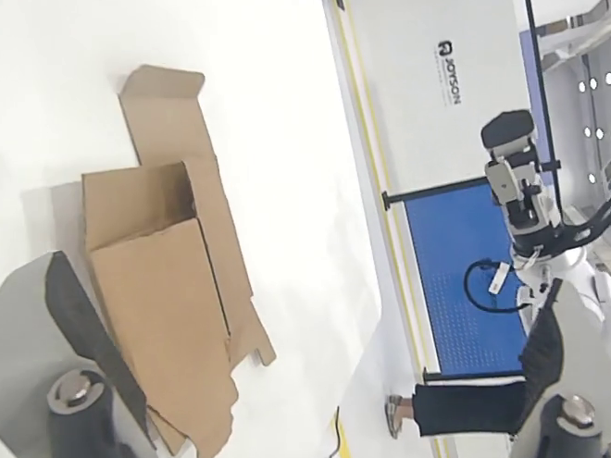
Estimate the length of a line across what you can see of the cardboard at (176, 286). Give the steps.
True span: about 22.7 cm
Opposite edges: (125, 86), (218, 451)
Span in the image = sqrt((218 - 125)^2 + (451 - 86)^2) = 377 px
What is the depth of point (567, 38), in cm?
576.3
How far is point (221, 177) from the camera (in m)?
0.35
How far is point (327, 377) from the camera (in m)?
0.51
